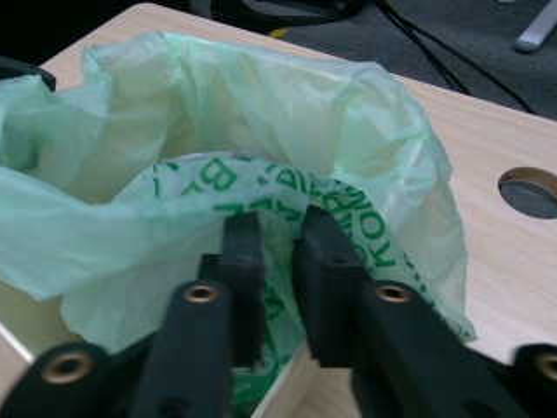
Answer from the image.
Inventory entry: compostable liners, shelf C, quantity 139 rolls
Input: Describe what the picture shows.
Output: A black robot gripper reaches toward a pale green plastic bag with green printing that lines an open container on a light wooden table.
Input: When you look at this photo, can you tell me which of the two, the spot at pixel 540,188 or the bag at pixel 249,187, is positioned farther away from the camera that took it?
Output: spot at pixel 540,188
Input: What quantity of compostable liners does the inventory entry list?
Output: 139 rolls
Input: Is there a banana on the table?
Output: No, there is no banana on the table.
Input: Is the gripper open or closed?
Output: The gripper looks nearly closed, with its fingertips close together.
